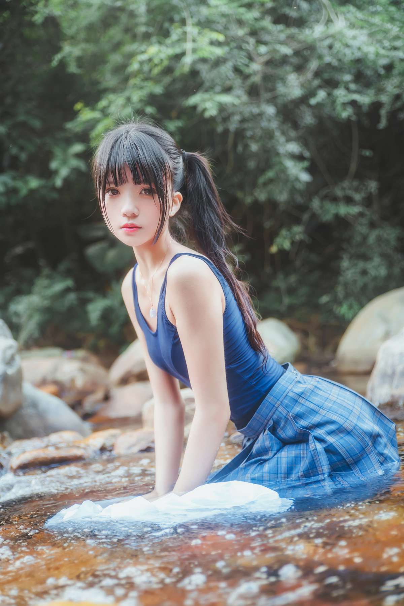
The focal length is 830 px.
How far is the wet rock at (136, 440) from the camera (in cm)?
208.0
